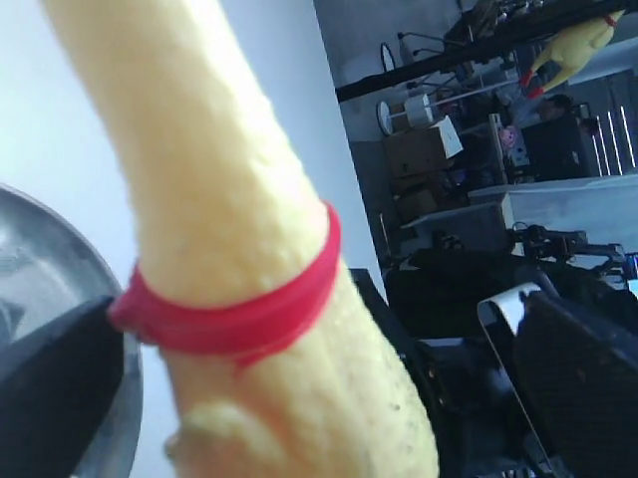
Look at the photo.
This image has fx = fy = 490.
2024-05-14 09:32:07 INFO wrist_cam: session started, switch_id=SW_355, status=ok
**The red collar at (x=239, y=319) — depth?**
0.1m

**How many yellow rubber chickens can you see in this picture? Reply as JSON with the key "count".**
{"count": 2}

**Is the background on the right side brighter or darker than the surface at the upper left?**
Darker than the surface

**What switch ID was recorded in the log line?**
SW_355

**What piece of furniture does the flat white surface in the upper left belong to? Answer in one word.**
Table

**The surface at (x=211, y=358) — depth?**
0.1m

